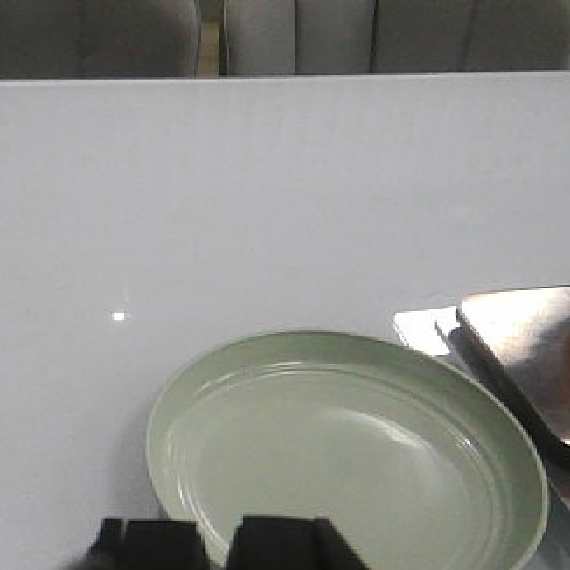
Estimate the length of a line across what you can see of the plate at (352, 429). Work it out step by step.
Actual size ≈ 19.6 cm
Edges: (151, 412), (545, 515)
Apparent size = √((545 - 151)² + (515 - 412)²) = 407 px
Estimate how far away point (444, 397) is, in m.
0.478
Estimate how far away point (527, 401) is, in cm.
45.1
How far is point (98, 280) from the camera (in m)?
0.572
